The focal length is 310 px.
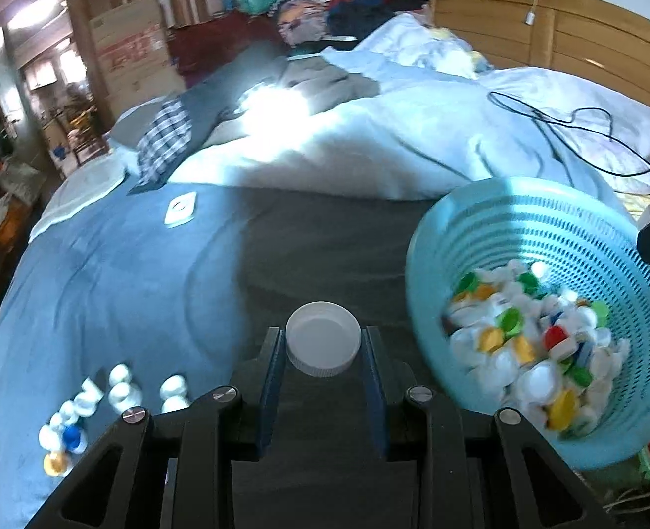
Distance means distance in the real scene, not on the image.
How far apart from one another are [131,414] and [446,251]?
0.318m

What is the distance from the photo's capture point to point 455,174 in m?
0.467

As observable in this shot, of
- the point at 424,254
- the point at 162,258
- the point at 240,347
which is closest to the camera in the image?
the point at 424,254

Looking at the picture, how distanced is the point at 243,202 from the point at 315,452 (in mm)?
455

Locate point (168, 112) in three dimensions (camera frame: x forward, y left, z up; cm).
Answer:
(62.2, 39.3, 38.1)

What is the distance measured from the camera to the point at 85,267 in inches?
18.68

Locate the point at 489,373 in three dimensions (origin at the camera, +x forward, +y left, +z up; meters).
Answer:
(0.225, -0.144, -0.095)

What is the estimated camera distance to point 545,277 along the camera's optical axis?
0.335 metres

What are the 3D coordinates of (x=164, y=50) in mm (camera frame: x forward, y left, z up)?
(1101, 813, 1090)

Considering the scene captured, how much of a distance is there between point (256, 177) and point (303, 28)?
126.4 cm

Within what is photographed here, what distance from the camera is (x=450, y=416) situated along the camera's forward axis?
6.8 centimetres

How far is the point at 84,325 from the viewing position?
0.368 m

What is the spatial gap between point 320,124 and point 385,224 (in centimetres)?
30.8

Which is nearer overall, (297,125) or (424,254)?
(424,254)

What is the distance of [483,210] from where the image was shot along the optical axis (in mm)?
335

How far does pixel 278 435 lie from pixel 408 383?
0.217m

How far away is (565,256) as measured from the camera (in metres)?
0.332

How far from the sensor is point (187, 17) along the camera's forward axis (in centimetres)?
126.7

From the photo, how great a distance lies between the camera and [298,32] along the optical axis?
50.76 inches

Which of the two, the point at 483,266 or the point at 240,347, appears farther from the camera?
the point at 483,266

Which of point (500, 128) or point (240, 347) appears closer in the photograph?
point (240, 347)

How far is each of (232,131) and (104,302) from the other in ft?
1.657

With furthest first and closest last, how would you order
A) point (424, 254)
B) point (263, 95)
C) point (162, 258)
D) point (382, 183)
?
point (263, 95) → point (382, 183) → point (162, 258) → point (424, 254)
